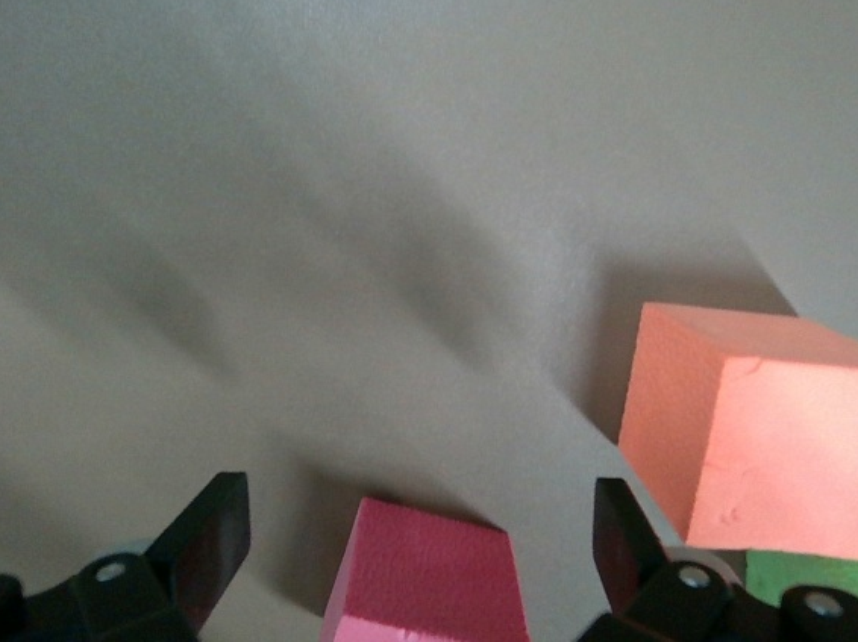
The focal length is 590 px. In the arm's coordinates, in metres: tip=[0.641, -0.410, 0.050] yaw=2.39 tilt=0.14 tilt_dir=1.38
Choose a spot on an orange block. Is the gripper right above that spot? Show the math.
Orange block: at (769, 433)
Going straight down, the gripper lands at: (420, 423)
Gap right in the image ≈ 0.095 m
Gap up in the image ≈ 0.020 m
Image right, in the arm's axes = (cos(yaw), sin(yaw)) = (cos(2.39), sin(2.39)) = (-0.731, 0.683)
Image up, in the arm's axes = (-sin(yaw), cos(yaw)) = (-0.683, -0.731)
Move = gap right · image right + gap up · image up = 0.095 · (-0.731, 0.683) + 0.020 · (-0.683, -0.731) = (-0.083, 0.050) m
New position = tip + move = (0.641, -0.410) + (-0.083, 0.050) = (0.558, -0.360) m
Length of the move = √((-0.083)² + 0.050²) = 0.097 m
Lined up (within 0.02 m)? 0.097 ≥ 0.02, so no
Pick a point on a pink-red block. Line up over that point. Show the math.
Pink-red block: at (422, 577)
Going straight down, the gripper lands at: (420, 423)
Gap right in the image ≈ -0.001 m
Gap up in the image ≈ -0.038 m
Image right, in the arm's axes = (cos(yaw), sin(yaw)) = (cos(2.39), sin(2.39)) = (-0.731, 0.683)
Image up, in the arm's axes = (-sin(yaw), cos(yaw)) = (-0.683, -0.731)
Move = gap right · image right + gap up · image up = -0.001 · (-0.731, 0.683) + (-0.038) · (-0.683, -0.731) = (0.027, 0.027) m
New position = tip + move = (0.641, -0.410) + (0.027, 0.027) = (0.668, -0.383) m
Length of the move = √(0.027² + 0.027²) = 0.038 m
Lined up before the move (within 0.02 m)? 0.038 ≥ 0.02, so no
